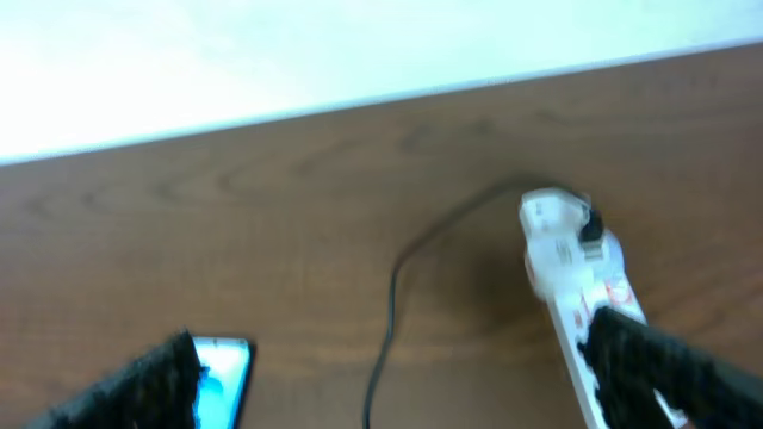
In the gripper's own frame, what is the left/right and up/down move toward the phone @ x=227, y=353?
left 5.5 inches, down 7.6 inches
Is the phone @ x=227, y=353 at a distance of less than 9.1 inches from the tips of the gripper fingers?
no
